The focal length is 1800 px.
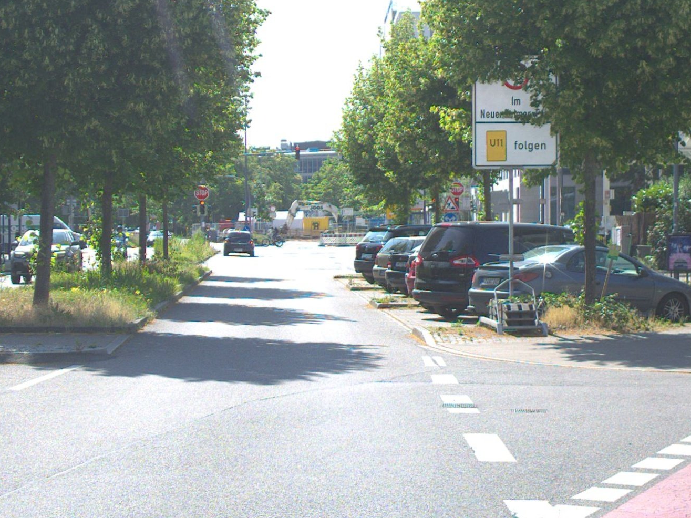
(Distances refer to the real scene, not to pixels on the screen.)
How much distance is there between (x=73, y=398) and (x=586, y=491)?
6109mm

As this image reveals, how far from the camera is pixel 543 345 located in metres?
23.6

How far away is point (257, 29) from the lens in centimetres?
2582

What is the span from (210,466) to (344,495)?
4.48 ft

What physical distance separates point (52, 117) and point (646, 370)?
9703 mm

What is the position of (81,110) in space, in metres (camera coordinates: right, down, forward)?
(-3.68, -2.06, 25.00)

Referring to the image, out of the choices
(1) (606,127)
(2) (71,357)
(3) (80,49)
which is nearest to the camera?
(2) (71,357)

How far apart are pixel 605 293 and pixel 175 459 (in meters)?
15.4

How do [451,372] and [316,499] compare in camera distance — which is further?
[451,372]

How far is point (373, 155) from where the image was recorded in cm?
5964

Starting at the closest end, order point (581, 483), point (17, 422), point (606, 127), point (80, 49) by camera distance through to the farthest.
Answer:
point (581, 483)
point (17, 422)
point (80, 49)
point (606, 127)

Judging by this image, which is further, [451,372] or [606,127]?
[606,127]

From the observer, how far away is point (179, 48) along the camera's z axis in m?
24.3

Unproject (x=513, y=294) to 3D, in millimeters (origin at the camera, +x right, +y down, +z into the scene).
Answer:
(2631, 551, 28244)

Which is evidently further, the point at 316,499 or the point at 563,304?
the point at 563,304

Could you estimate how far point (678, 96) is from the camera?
2525 cm

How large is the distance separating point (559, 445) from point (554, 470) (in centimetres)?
122

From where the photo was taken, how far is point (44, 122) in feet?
82.6

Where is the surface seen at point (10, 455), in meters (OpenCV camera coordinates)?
(-2.16, 1.26, 11.59)

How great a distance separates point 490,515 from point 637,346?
14196mm

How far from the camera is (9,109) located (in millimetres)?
25056

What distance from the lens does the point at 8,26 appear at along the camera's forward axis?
2440 centimetres

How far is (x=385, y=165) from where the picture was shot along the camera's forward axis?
59.2 meters
